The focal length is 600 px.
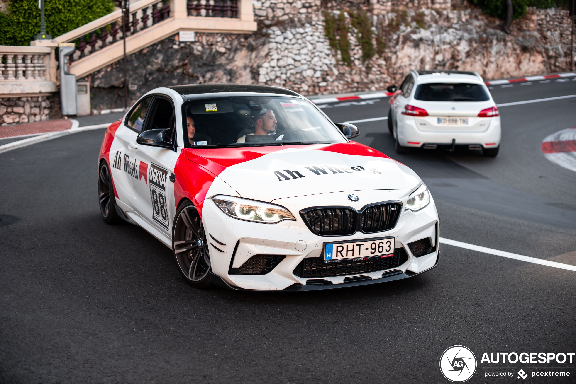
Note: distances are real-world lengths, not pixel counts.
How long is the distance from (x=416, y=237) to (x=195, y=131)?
2.25 m

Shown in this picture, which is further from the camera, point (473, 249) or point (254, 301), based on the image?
point (473, 249)

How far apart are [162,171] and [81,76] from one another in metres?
16.3

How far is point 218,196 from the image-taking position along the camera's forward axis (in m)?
4.53

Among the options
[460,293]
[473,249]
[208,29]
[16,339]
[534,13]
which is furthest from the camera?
[534,13]

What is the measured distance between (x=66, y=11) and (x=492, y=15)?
22.1 m

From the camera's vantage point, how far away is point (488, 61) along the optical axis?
31.2m

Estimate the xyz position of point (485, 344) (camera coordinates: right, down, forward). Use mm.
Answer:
(1304, 1009, 3971)

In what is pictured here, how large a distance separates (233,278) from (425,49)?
26749 millimetres

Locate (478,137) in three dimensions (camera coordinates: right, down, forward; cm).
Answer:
(363, -104, 1149)

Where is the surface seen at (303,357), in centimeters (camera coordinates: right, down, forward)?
(10, 104, 377)

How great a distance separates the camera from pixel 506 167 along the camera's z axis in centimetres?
1130

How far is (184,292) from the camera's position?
4.89 metres

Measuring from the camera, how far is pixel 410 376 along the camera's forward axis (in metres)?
3.54

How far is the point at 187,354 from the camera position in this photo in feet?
12.4

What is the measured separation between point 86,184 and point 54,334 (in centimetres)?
601

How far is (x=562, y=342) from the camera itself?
3.99 m

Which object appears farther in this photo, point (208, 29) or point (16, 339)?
point (208, 29)

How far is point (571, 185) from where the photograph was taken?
9922mm

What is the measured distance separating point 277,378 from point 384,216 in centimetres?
162

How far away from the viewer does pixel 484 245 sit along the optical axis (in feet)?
20.9

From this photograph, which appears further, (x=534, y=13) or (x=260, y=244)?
(x=534, y=13)

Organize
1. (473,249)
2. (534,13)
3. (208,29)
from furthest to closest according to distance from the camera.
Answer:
(534,13) > (208,29) > (473,249)
